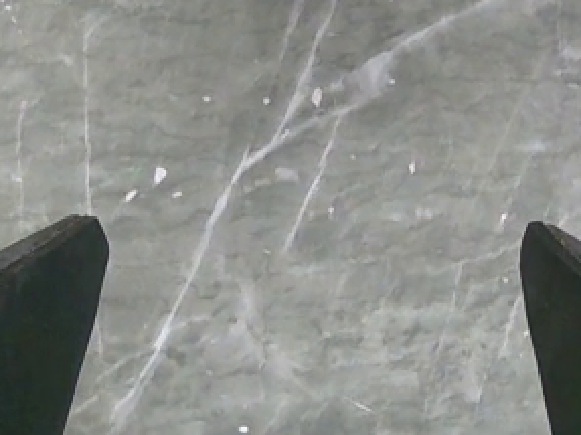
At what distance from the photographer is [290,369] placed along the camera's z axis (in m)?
0.32

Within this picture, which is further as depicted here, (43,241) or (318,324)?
(318,324)

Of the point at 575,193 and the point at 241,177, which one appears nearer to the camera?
the point at 241,177

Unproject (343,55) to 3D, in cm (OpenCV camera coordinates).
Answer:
(2.1, -6.4, 31.0)

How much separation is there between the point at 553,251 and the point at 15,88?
0.704ft

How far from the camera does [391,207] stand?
1.049 feet

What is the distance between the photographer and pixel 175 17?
29.4cm

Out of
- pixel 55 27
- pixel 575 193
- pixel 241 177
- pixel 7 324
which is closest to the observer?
pixel 7 324

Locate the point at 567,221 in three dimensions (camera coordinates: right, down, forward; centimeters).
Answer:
(12.1, 0.2, 34.0)

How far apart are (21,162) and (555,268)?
21.1 centimetres

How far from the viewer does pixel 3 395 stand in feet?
0.38

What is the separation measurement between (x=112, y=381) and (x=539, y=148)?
0.643 ft

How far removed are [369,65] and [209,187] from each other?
0.08 meters

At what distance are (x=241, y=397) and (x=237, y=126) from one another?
10.3 centimetres

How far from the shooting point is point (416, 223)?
0.32 metres

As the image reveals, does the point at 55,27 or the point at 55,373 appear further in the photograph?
the point at 55,27

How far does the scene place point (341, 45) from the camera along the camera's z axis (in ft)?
1.02

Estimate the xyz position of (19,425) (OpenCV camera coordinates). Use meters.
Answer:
(-0.040, 0.030, 0.122)

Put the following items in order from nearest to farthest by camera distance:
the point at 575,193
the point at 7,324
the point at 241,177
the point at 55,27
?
the point at 7,324 < the point at 55,27 < the point at 241,177 < the point at 575,193

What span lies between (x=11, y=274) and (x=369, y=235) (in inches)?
8.34

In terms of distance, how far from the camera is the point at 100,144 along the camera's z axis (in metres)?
0.29

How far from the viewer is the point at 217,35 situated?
29.8 centimetres

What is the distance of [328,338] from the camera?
31.8 centimetres
